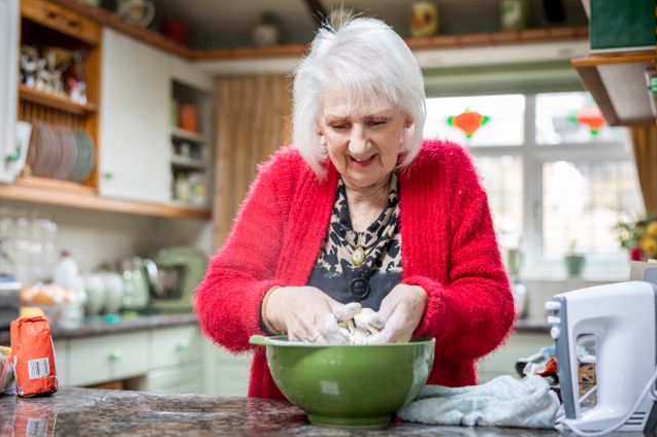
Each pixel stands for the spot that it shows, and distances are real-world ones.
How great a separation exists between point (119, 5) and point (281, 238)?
118 inches

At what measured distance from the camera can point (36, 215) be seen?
3.92 meters

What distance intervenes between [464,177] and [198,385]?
2930 mm

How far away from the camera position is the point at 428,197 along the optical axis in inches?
61.1

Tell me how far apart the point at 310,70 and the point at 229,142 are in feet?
11.2

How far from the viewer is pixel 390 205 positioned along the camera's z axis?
161 centimetres

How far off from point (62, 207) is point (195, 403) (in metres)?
2.94

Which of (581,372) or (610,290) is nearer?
(610,290)

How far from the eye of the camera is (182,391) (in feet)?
13.1

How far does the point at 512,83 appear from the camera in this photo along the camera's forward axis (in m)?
4.68

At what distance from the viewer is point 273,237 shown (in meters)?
1.59

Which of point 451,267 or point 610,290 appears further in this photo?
point 451,267

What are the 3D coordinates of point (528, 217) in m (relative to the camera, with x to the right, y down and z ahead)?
(1.14, 0.00, 4.69)

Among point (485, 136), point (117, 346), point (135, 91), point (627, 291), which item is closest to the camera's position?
point (627, 291)

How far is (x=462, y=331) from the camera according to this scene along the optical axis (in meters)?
1.39

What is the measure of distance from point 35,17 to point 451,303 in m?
2.64

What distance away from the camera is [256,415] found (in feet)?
4.20

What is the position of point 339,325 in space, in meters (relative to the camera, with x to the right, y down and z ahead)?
(0.02, 0.16, 1.25)

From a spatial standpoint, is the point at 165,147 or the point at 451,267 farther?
the point at 165,147

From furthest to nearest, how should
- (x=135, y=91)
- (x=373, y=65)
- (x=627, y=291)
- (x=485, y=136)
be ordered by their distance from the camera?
(x=485, y=136) → (x=135, y=91) → (x=373, y=65) → (x=627, y=291)

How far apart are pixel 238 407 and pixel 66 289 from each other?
7.86ft

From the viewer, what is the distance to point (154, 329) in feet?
12.2

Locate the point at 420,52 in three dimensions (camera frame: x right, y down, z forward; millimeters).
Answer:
(479, -869, 4291)
